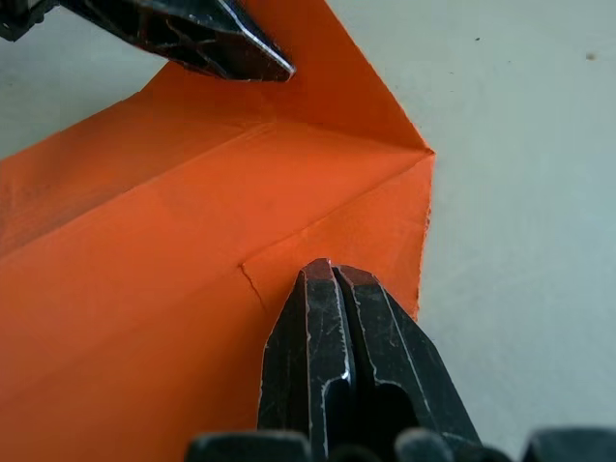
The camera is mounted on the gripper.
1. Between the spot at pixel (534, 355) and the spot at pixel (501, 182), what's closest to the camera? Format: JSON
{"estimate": "spot at pixel (534, 355)"}
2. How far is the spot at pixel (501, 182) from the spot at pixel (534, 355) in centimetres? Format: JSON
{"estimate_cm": 5.7}
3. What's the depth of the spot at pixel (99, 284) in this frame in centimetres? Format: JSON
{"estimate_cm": 10.4}
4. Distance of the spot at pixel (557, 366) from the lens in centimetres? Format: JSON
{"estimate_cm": 9.9}
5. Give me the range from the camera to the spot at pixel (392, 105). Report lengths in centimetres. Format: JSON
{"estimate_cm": 12.6}
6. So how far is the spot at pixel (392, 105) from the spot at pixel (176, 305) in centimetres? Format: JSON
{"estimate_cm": 9.2}
